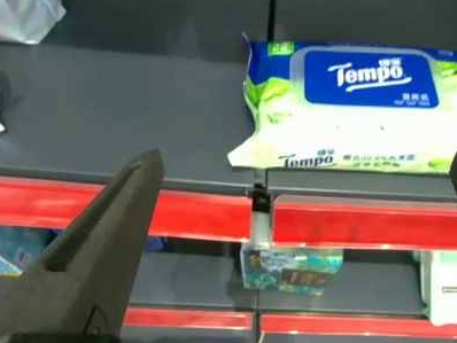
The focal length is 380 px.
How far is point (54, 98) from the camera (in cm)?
32.2
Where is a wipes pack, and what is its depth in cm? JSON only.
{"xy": [363, 107], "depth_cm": 27.3}
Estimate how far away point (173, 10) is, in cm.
39.3
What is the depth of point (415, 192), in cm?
30.2
